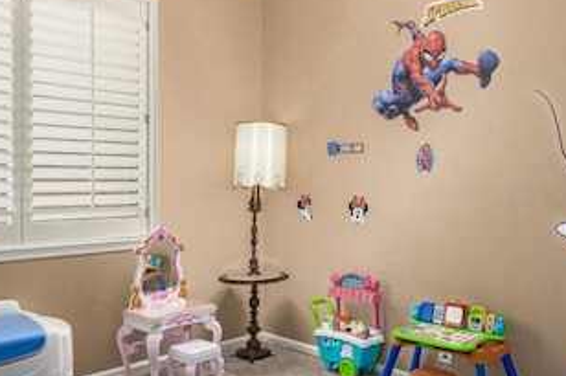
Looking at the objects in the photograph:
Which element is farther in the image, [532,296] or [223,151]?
[223,151]

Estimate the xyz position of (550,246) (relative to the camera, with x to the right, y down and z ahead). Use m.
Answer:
(1.30, 0.28, 2.73)

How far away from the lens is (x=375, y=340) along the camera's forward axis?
3.41 m

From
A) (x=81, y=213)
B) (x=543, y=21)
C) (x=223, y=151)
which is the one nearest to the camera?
(x=543, y=21)

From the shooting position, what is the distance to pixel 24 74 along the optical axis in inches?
126

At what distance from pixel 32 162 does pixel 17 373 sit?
1.11 meters

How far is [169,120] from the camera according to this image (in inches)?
150

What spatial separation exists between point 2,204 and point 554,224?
2779 millimetres

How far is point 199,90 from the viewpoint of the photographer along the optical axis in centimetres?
394

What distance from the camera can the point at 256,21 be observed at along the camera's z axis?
4285mm

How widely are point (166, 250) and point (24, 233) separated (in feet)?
2.72

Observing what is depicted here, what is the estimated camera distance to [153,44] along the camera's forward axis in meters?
3.70

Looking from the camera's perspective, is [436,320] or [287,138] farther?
[287,138]

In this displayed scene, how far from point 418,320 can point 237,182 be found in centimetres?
155

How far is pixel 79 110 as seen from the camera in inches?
134

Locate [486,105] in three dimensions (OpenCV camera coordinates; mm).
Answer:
(1068, -433, 2985)

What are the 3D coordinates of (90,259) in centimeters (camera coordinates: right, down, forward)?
(-110, 42, 349)

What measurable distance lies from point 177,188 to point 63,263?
841 mm

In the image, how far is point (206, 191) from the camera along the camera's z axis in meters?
4.02

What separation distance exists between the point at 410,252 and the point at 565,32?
1.43 meters

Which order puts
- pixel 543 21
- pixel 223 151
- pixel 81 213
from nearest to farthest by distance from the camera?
1. pixel 543 21
2. pixel 81 213
3. pixel 223 151

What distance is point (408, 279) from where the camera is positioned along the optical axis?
3.37m
